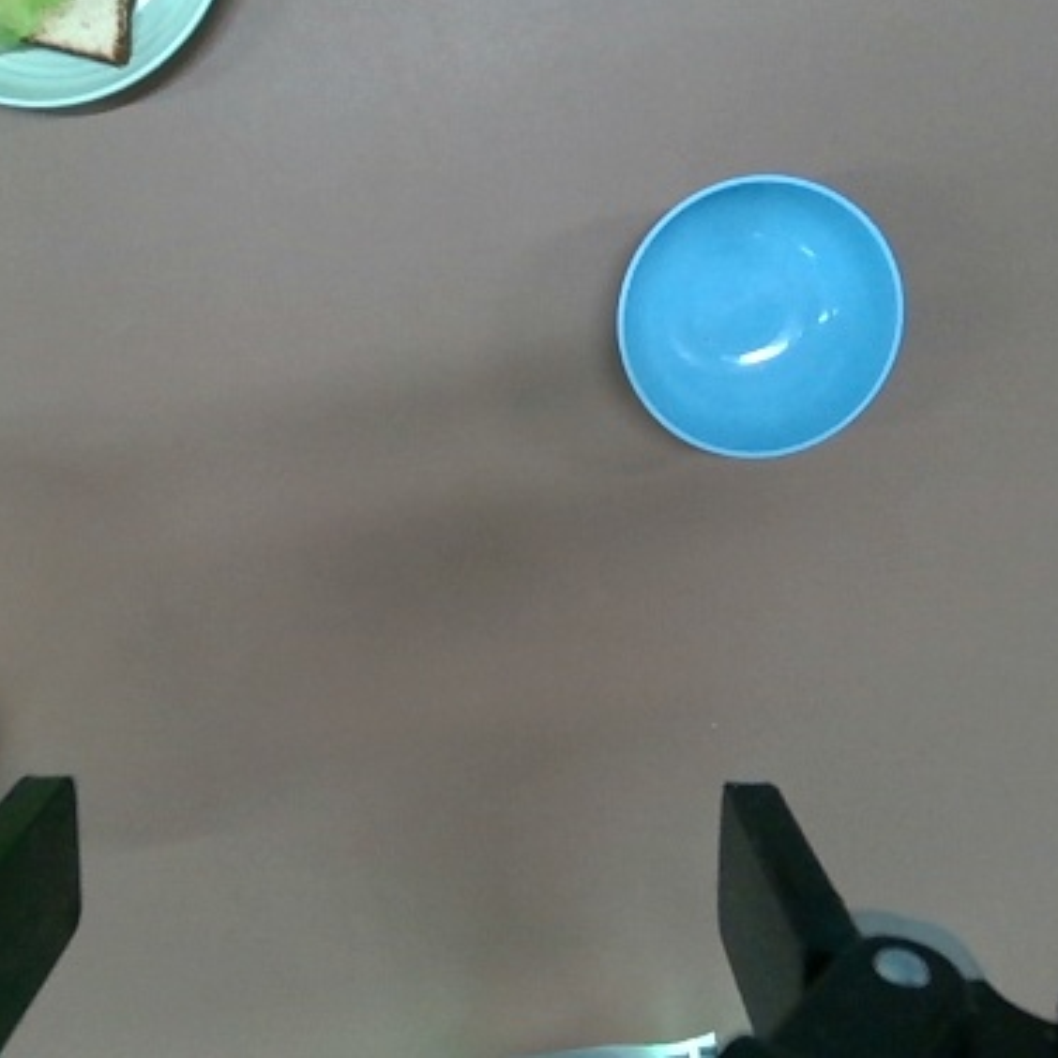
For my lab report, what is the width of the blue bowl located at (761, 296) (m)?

0.136 metres wide.

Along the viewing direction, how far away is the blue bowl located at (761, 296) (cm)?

It's 54.8 centimetres away.

